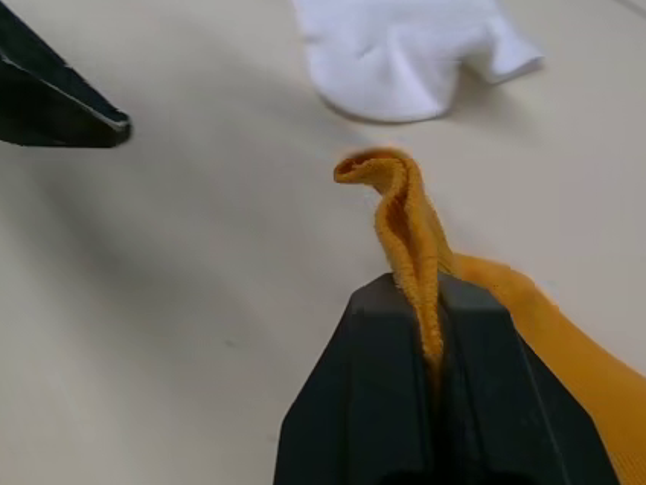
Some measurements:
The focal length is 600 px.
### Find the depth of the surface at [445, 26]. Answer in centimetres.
Around 21 cm

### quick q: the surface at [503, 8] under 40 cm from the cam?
Yes

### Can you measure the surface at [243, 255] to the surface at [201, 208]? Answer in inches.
Around 1 in

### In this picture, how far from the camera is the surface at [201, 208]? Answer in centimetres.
Around 19 cm

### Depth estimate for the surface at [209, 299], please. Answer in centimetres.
Around 16 cm

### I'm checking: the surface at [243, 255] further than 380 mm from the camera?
No

